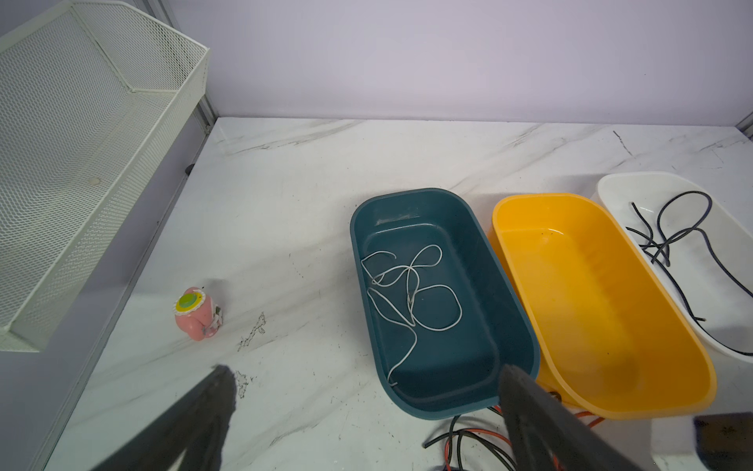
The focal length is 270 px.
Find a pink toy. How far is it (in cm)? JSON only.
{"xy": [195, 314], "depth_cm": 28.7}
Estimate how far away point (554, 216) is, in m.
0.389
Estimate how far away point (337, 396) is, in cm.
29.2
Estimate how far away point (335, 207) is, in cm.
43.3
